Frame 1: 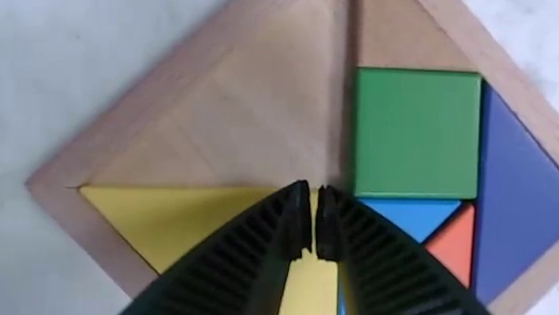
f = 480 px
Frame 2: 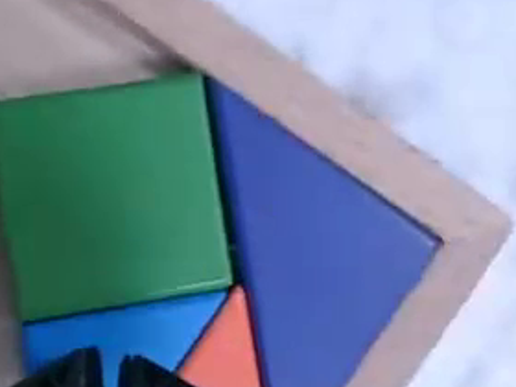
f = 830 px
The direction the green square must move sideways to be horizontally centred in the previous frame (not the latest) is left.
